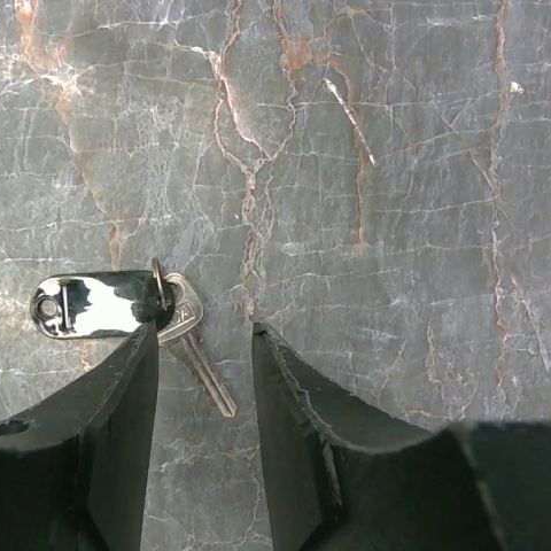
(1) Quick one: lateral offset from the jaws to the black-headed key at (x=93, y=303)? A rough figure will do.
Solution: Approximately 4 centimeters left.
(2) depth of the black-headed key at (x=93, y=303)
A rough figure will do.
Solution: The depth is 17 centimeters.
